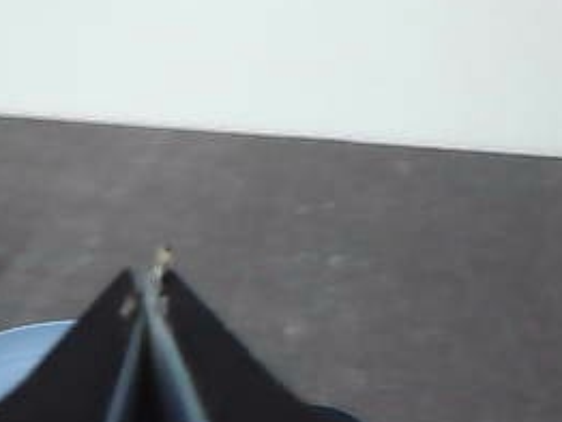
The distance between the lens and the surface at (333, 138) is 32 inches.
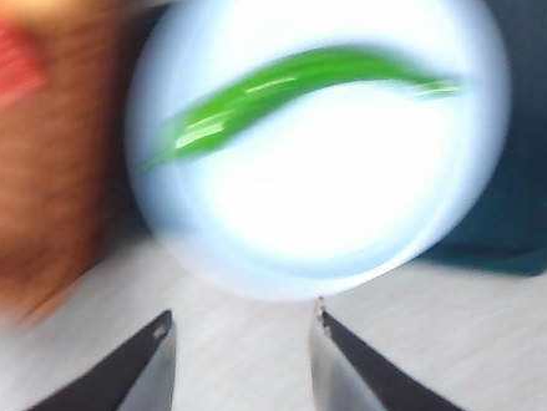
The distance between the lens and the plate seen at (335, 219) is 12 inches.
